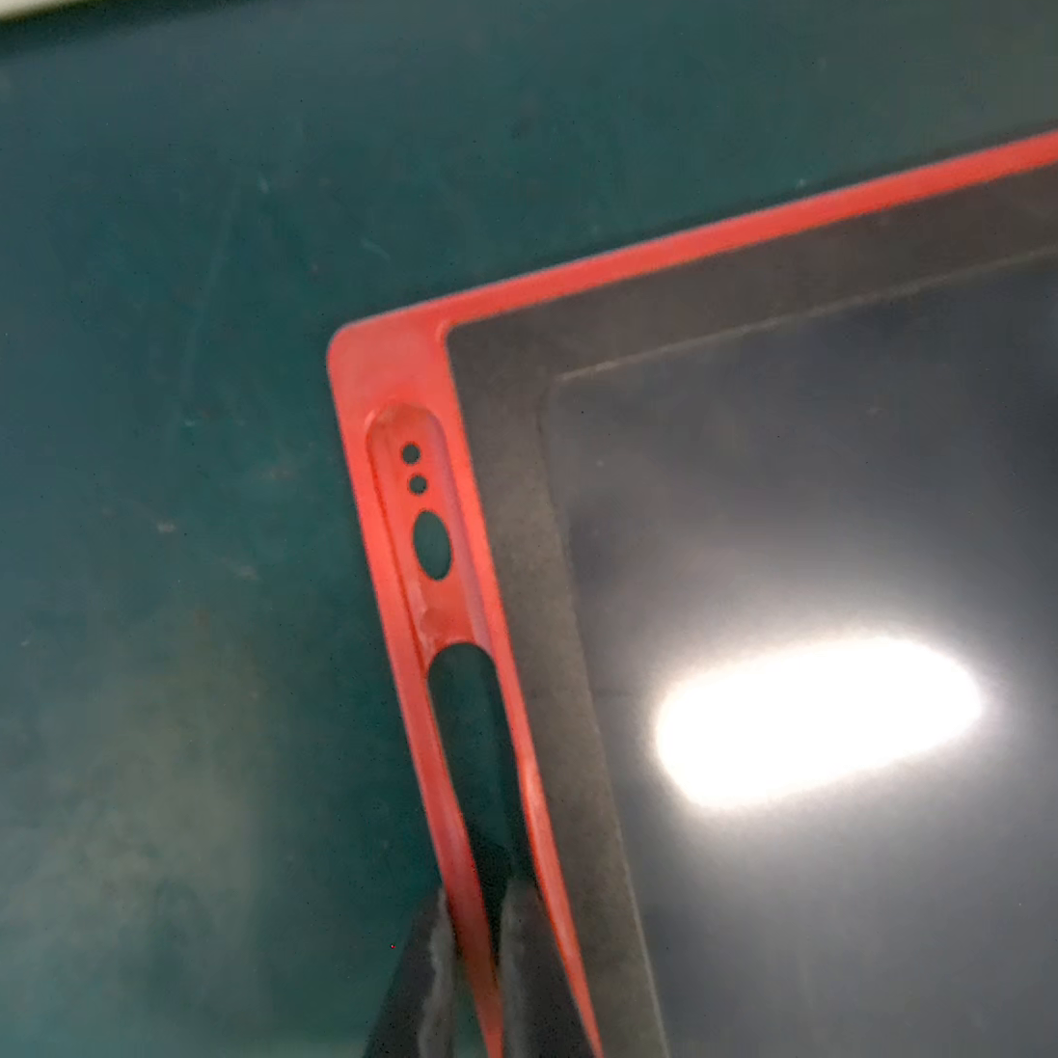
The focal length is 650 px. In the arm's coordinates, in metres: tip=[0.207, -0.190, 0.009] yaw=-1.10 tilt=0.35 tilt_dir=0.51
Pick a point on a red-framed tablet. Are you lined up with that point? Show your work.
Red-framed tablet: pixel (459, 372)
Spot straight below the gripper: (478, 892)
Gap right in the image ≈ -0.002 m
Gap up in the image ≈ 0.069 m
Image right, in the arm's axes = (cos(yaw), sin(yaw)) = (cos(-1.10), sin(-1.10)) = (0.454, -0.891)
Image up, in the arm's axes = (-sin(yaw), cos(yaw)) = (0.891, 0.454)
Move = gap right × image right + gap up × image up = -0.002 × (0.454, -0.891) + 0.069 × (0.891, 0.454) = (0.061, 0.033) m
New position = tip + move = (0.207, -0.190) + (0.061, 0.033) = (0.268, -0.157) m
Distance to move = √(0.061² + 0.033²) = 0.069 m
Lined up (within 0.02 m)? 0.069 ≥ 0.02, so no
